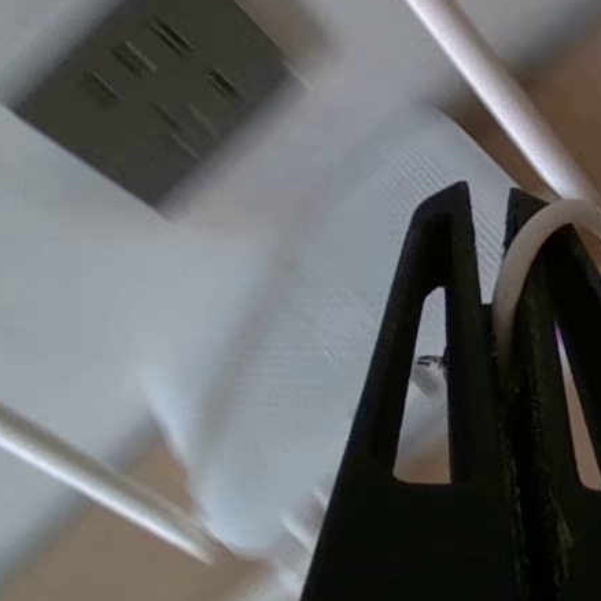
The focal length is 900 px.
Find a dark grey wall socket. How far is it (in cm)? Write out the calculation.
Position in the image: (174, 70)
Endpoints: (81, 158), (236, 5)
Size in the image = sqrt((236 - 81)**2 + (158 - 5)**2) = 218 px
Real size ~ 8.6 cm
Distance = focal length * real size / size in the image = 900 * 8.6 / 218 = 35.5 cm
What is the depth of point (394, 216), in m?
0.441
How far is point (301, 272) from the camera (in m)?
0.440
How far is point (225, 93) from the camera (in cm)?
36.7
